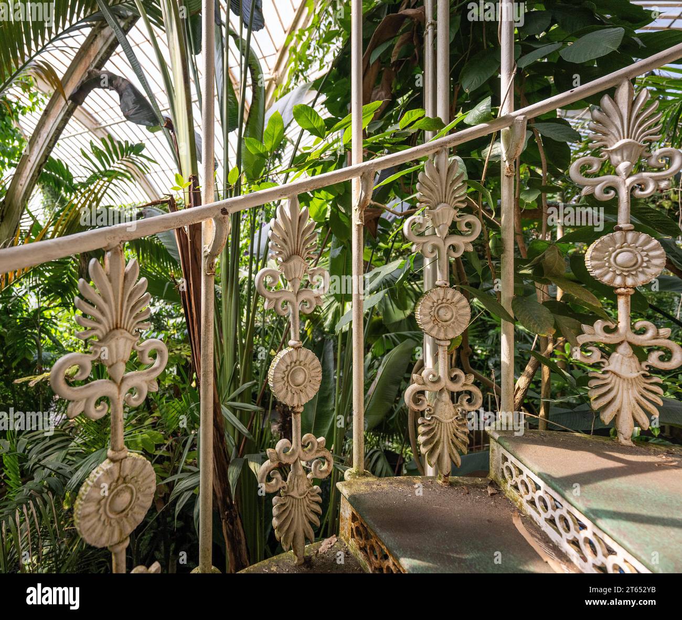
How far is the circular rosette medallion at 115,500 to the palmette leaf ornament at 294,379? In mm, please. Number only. 441
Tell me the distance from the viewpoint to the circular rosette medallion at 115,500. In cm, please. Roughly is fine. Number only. 106
